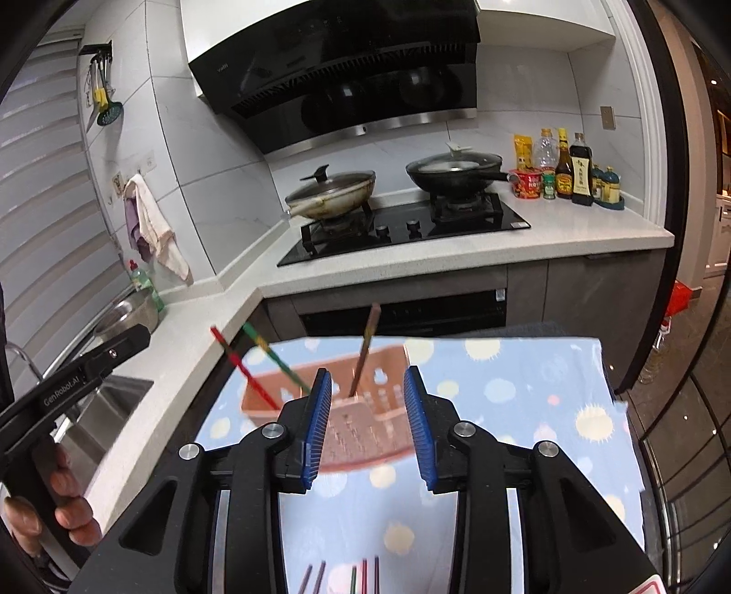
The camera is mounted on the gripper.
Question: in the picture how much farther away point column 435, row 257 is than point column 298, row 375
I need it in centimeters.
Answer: ~34.0 centimeters

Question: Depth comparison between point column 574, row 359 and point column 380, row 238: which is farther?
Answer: Point column 380, row 238

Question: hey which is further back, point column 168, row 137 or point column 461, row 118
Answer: Point column 461, row 118

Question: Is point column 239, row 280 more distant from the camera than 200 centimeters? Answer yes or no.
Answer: No

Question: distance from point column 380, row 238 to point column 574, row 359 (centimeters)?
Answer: ~61.3 centimeters

